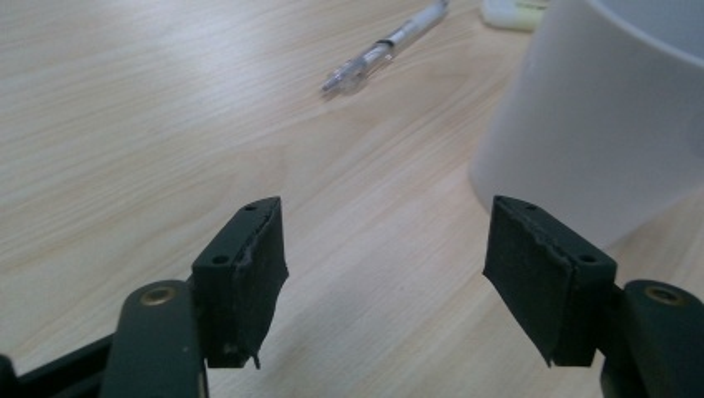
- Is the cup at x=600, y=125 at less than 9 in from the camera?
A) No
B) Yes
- B) Yes
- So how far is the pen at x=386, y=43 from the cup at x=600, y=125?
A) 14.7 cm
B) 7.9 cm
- A) 14.7 cm
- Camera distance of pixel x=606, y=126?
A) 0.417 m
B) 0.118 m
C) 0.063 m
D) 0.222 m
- B) 0.118 m
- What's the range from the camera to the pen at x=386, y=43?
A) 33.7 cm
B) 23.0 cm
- B) 23.0 cm
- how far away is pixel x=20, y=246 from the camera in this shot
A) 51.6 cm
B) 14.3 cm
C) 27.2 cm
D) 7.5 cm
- B) 14.3 cm
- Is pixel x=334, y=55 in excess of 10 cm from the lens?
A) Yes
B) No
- A) Yes
